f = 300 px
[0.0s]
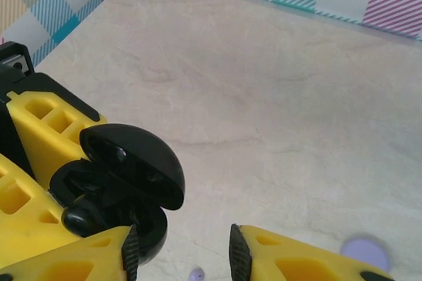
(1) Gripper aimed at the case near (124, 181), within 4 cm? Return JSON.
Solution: {"estimate": true}
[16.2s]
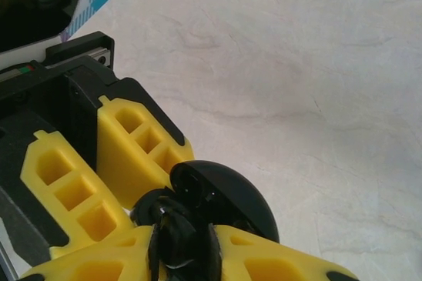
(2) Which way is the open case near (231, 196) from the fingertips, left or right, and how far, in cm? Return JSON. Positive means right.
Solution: {"right_cm": 1.6}
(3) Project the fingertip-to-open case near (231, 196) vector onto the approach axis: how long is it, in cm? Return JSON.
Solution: {"estimate_cm": 1.2}
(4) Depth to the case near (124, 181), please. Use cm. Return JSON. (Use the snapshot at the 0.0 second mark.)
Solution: {"estimate_cm": 11.6}
